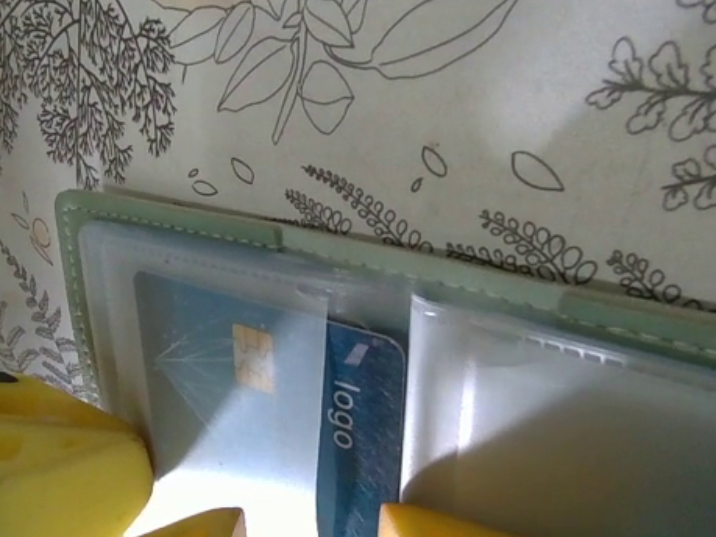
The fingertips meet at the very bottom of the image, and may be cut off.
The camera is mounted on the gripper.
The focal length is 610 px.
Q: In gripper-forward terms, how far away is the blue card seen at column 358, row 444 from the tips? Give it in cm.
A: Roughly 1.0 cm ahead of the tips.
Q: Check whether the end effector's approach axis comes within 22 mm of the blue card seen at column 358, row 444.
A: yep
